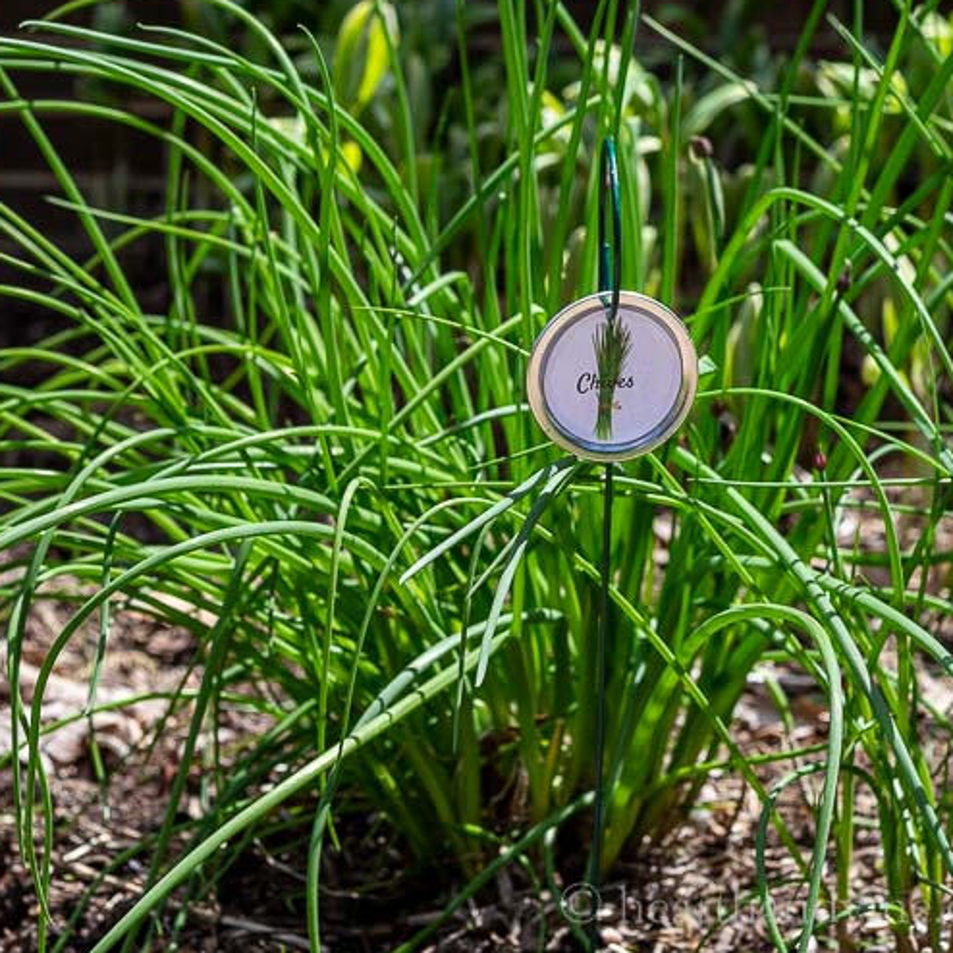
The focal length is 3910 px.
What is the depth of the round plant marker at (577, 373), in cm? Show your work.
Edges: (608, 293), (607, 462)
True span parallel to the image plane ≈ 8.1 cm
Span in pixels = √((608 − 607)² + (462 − 293)²) = 169 px
Distance from the camera = focal length × true span ÷ span in pixels = 3910 × 8.1 ÷ 169 = 187.4 cm
